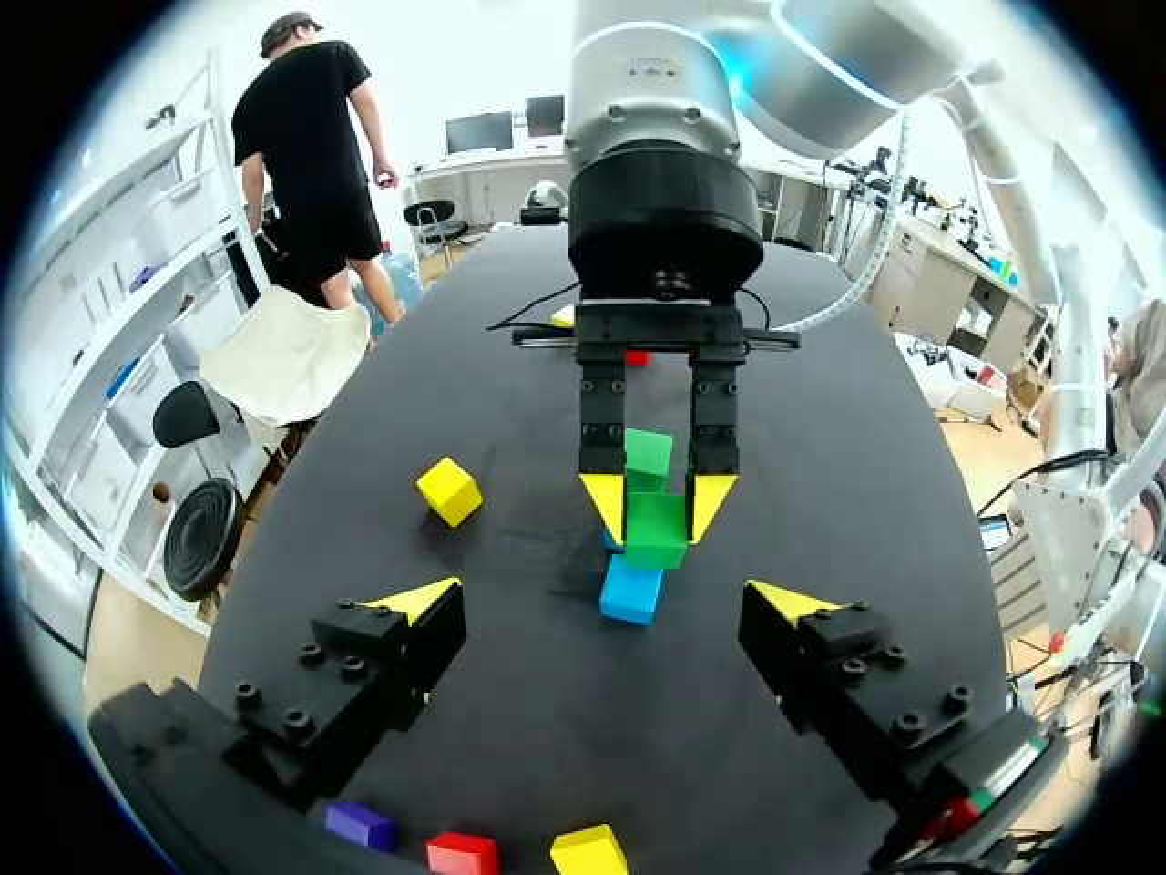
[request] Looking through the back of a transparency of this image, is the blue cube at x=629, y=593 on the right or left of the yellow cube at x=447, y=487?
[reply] Left.
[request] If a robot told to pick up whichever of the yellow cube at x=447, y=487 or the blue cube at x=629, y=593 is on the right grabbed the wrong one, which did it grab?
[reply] The yellow cube.
